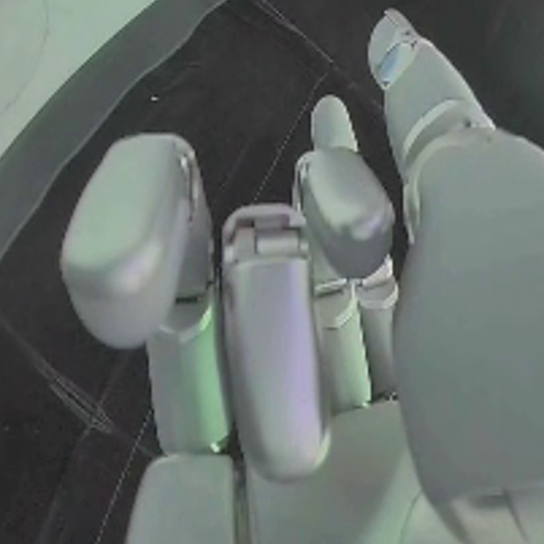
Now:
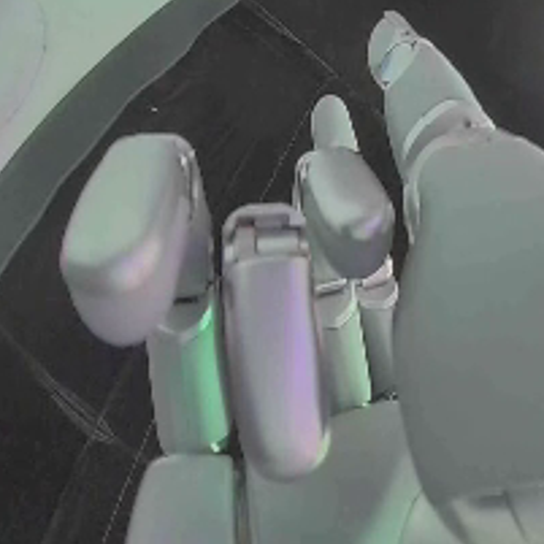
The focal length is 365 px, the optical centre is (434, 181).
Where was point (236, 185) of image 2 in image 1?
[235, 176]
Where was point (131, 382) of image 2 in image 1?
[129, 373]
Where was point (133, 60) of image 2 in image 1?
[134, 48]
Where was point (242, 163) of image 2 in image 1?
[241, 154]
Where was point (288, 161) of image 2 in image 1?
[287, 153]
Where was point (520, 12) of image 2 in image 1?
[520, 6]
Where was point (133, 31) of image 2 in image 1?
[134, 18]
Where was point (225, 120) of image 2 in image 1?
[225, 111]
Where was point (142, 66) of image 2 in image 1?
[142, 53]
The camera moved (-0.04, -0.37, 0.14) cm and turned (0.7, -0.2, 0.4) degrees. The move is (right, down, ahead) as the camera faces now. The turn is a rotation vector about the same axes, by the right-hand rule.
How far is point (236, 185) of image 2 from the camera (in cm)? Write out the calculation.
In image 1: (235, 176)
Lens distortion: too large to triangulate
Estimated depth ~ 70.8 cm
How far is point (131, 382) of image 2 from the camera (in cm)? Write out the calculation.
In image 1: (129, 373)
Lens distortion: too large to triangulate
Estimated depth ~ 48.9 cm
